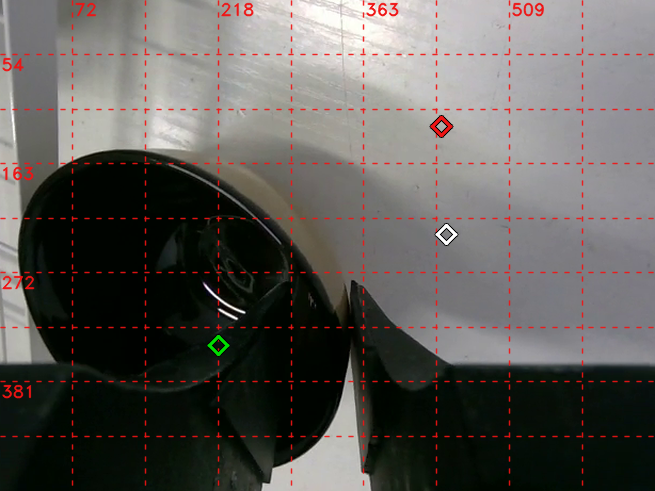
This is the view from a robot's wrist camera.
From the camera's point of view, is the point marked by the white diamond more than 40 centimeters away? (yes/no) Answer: no
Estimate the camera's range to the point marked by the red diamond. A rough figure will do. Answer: 14 centimeters
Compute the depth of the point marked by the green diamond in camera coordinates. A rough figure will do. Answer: 9 centimeters
